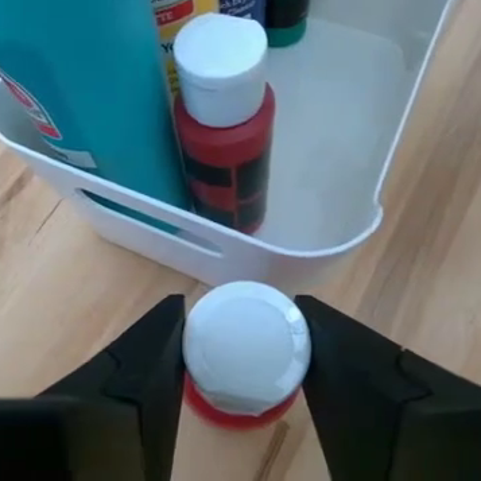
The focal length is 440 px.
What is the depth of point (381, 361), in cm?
6.9
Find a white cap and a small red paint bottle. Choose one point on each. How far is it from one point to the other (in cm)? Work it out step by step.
White cap: pixel (220, 42), depth ≈ 12.2 cm
Small red paint bottle: pixel (227, 101), depth ≈ 12.5 cm
Offset in the image plane ≈ 1.6 cm
Depth offset = 12.5 − 12.2 = 0.3 cm
Total distance = √(offset in the image plane² + depth offset²) = √(1.6² + 0.3²) = 1.6 cm
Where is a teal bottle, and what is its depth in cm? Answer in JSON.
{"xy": [70, 45], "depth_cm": 10.7}
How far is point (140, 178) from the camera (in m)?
0.156
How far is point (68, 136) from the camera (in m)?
0.133
